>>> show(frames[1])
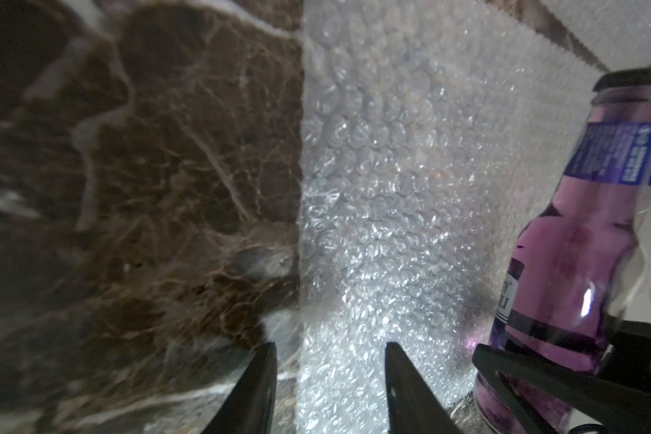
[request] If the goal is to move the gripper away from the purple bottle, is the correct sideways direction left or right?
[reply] left
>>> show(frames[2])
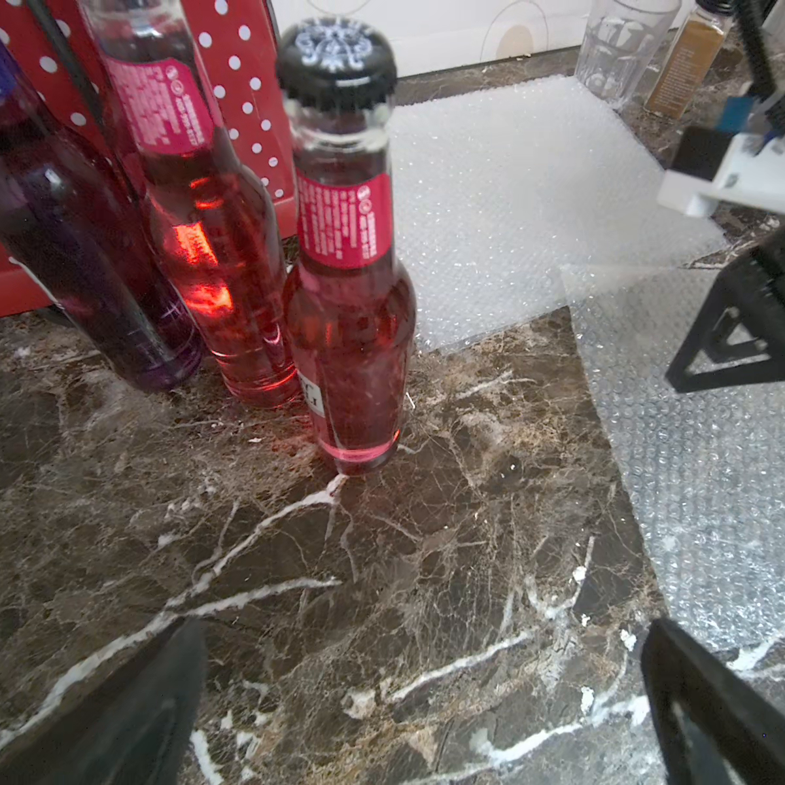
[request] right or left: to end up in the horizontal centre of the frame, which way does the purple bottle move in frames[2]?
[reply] right
